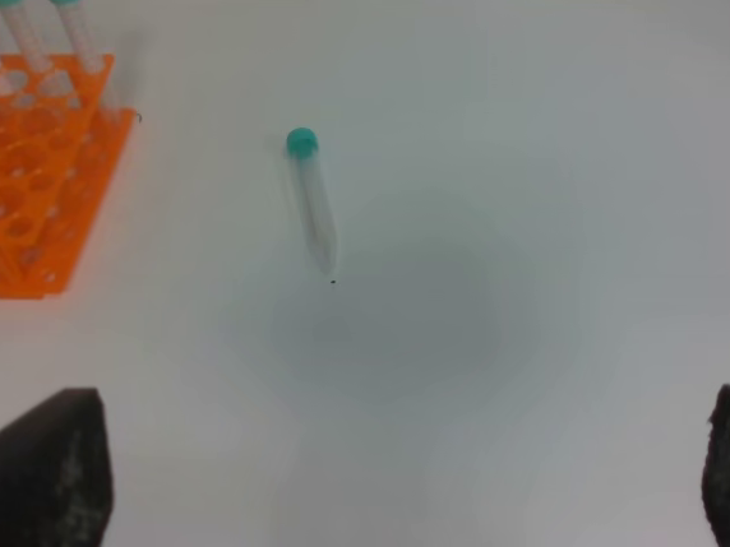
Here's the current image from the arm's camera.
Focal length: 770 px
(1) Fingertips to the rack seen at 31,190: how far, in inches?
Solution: 15.7
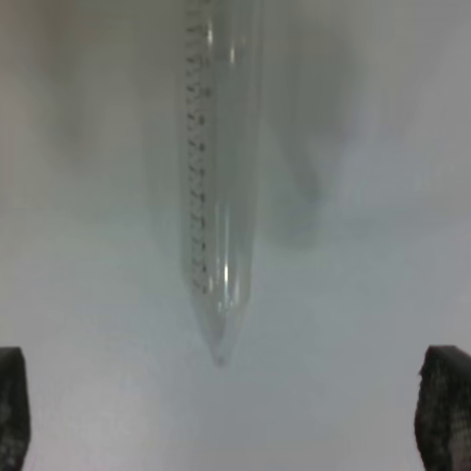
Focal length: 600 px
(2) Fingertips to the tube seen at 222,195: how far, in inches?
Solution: 2.2
